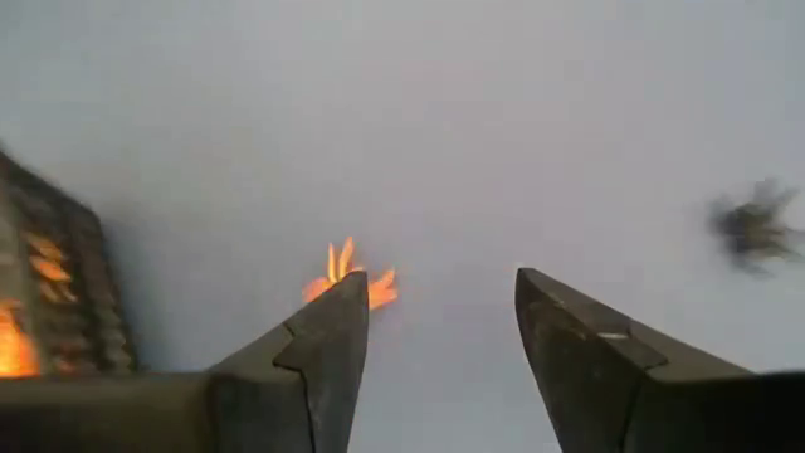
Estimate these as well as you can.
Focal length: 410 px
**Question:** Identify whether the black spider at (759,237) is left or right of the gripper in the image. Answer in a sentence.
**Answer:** In the photo, the black spider at (759,237) is found to the right of the gripper.

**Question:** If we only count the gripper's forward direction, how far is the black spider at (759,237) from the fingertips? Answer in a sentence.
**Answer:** The axial distance from the jaws to the black spider at (759,237) is 1.9 in.

